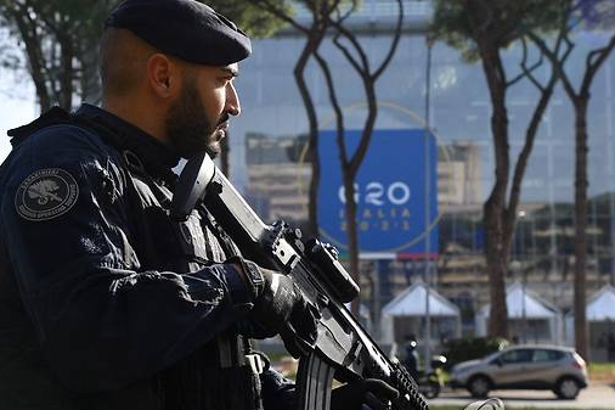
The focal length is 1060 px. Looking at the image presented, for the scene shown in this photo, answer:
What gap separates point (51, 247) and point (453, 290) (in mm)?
48948

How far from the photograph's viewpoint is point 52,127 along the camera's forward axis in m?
1.94

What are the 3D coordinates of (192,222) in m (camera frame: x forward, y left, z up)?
(2.03, 0.22, -0.03)

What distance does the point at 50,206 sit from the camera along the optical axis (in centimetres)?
174

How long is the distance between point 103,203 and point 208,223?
32 cm

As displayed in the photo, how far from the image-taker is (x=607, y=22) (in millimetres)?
26979

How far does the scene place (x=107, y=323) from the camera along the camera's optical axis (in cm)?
168

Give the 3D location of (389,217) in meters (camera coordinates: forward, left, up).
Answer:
(48.22, -3.75, -0.56)

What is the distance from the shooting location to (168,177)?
210 cm

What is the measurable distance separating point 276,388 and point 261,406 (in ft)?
0.66

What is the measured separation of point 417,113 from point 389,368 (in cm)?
4975

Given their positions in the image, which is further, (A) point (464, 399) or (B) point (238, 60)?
(A) point (464, 399)

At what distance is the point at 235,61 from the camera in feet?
6.84

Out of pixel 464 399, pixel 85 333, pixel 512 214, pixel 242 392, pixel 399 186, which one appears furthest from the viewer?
pixel 399 186

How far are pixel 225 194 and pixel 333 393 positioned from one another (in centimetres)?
48

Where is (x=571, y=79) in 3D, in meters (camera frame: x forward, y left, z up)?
(49.98, -12.59, 5.96)

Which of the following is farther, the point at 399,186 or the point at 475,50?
the point at 399,186

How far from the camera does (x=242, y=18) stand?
26.5m

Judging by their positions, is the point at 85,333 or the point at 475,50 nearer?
the point at 85,333

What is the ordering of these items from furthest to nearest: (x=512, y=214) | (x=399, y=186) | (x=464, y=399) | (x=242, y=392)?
1. (x=399, y=186)
2. (x=512, y=214)
3. (x=464, y=399)
4. (x=242, y=392)

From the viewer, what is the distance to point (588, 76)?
2646 centimetres

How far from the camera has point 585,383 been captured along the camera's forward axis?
2122cm

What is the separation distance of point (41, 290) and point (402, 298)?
117 feet
